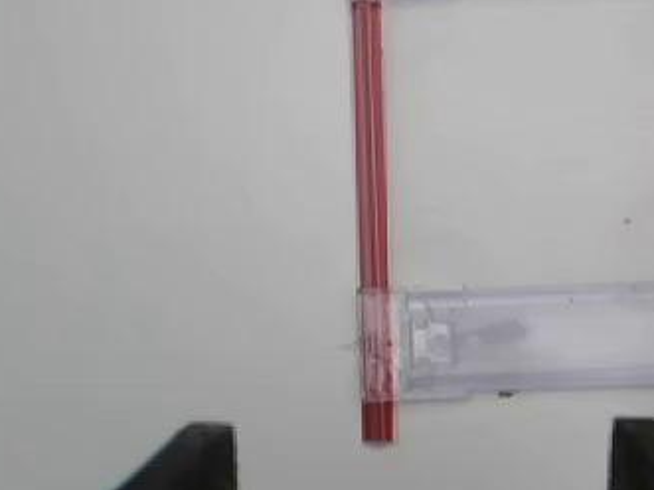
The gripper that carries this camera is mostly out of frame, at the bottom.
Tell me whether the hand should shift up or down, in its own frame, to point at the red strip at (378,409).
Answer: down
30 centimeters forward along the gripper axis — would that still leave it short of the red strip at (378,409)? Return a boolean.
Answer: False
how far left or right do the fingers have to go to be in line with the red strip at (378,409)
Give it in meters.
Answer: 0.012 left
